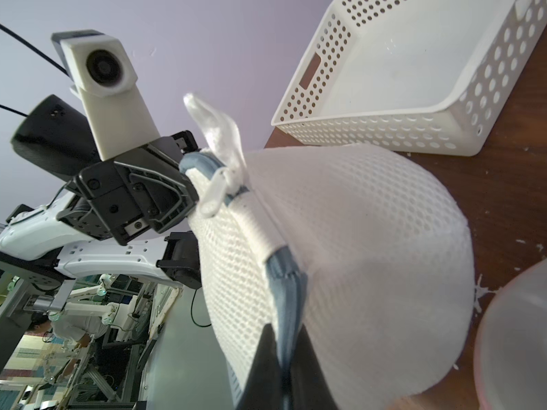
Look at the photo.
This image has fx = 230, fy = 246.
### Depth to the white perforated plastic basket at (408, 71), please. Tell me briefly.
32.2 centimetres from the camera.

### What side-to-side motion aligns the claw with the white perforated plastic basket at (408, 71)? Reply in plain English.
Roughly 18.5 centimetres right for the white perforated plastic basket at (408, 71).

